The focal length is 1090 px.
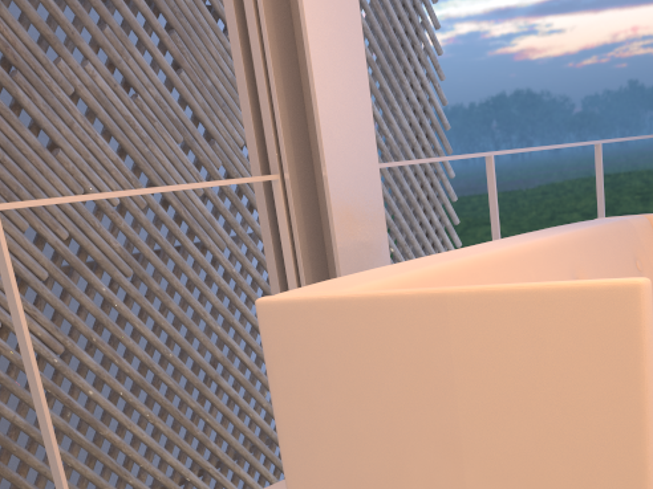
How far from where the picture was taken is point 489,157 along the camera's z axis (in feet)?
8.37

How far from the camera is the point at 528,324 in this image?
1150 mm

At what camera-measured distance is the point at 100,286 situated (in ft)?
12.2

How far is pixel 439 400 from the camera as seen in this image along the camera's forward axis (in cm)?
123

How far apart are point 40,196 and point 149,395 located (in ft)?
2.36

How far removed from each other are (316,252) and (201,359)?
216cm

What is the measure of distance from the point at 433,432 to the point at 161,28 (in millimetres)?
3100

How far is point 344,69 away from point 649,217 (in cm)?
59

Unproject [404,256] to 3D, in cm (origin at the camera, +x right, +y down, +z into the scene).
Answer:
(38, 6, 564)

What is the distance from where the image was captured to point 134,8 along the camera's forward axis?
414 cm

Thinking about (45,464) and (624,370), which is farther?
(45,464)

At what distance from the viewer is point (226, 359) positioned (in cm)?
421

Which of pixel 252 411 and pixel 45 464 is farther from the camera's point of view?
pixel 252 411

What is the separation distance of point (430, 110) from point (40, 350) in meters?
2.90

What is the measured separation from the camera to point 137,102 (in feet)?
13.1

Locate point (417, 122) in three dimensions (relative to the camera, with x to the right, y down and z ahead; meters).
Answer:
(0.44, -0.54, 5.70)

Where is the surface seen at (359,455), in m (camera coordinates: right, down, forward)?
(0.03, 0.24, 1.31)

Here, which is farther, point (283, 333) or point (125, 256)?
point (125, 256)

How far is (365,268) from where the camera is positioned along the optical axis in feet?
6.51

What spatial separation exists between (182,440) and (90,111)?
3.50ft

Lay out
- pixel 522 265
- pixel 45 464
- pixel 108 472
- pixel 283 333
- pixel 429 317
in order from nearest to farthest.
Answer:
pixel 429 317, pixel 283 333, pixel 522 265, pixel 45 464, pixel 108 472

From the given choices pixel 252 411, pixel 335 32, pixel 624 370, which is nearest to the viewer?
pixel 624 370

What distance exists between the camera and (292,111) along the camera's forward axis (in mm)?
1993
